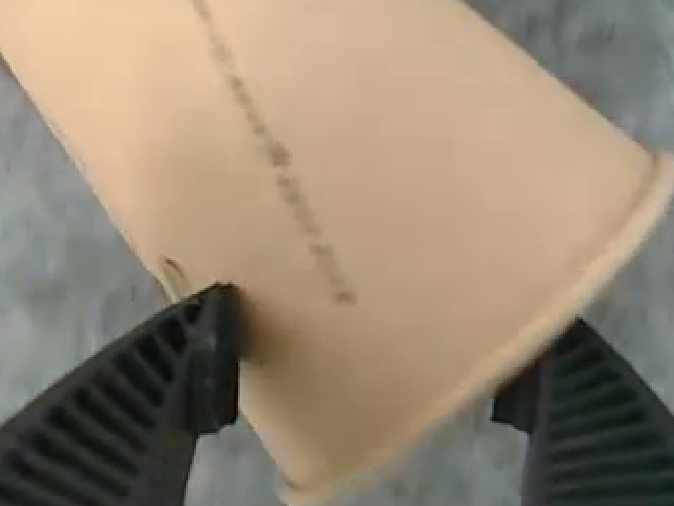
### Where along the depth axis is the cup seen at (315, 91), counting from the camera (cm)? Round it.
13 centimetres

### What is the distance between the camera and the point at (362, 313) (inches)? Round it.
5 inches

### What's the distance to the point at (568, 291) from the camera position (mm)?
110 millimetres

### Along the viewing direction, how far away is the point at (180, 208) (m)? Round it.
0.14 metres

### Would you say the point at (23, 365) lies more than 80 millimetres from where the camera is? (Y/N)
Y

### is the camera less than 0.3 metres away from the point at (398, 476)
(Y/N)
Y

